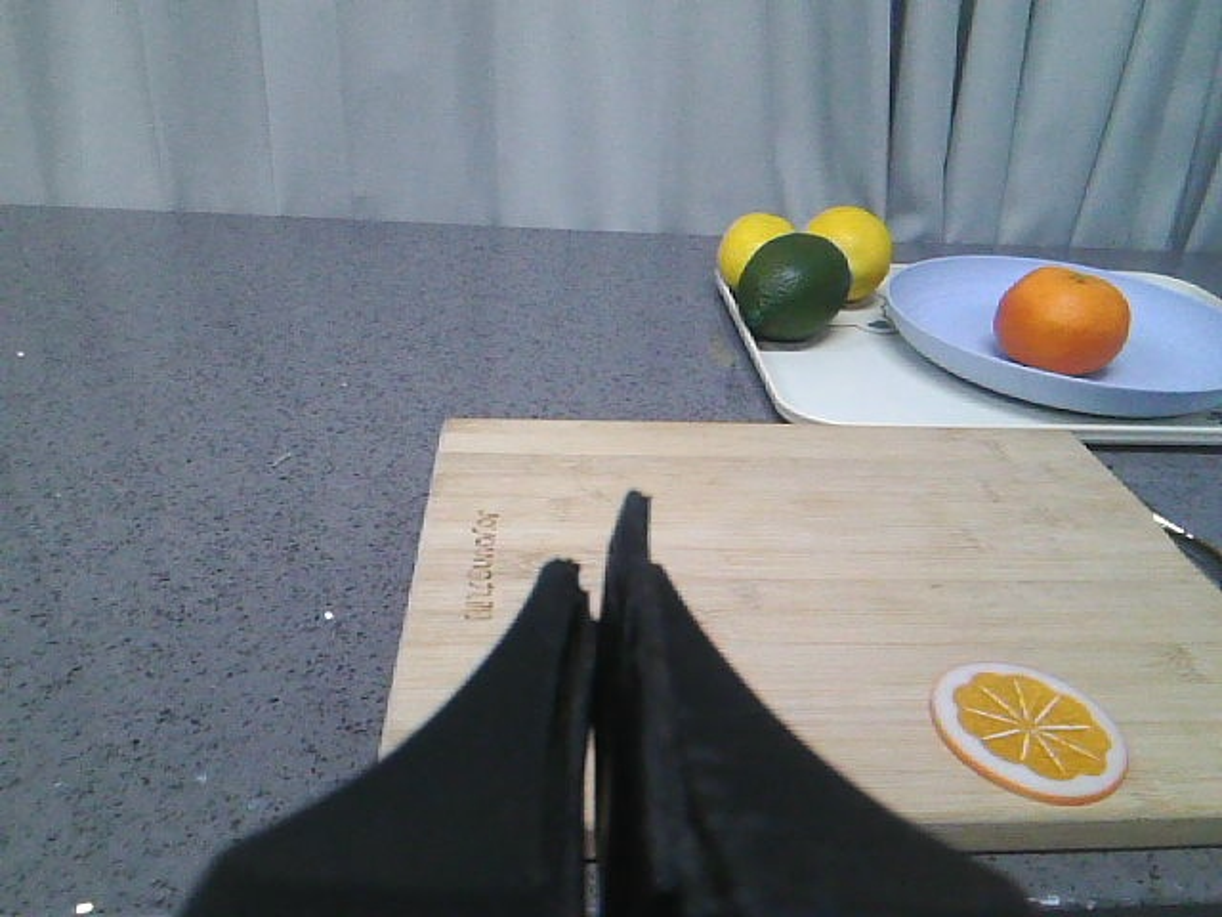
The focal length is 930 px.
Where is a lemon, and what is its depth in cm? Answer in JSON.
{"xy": [850, 247], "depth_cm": 65.6}
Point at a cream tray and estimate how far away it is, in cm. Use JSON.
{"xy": [841, 392], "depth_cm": 56.3}
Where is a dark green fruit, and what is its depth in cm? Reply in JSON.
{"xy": [797, 285], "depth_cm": 58.8}
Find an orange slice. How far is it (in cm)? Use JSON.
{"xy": [1030, 730], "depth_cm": 30.6}
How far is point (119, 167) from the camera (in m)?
0.78
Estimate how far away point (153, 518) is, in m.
0.42
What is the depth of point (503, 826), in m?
0.06
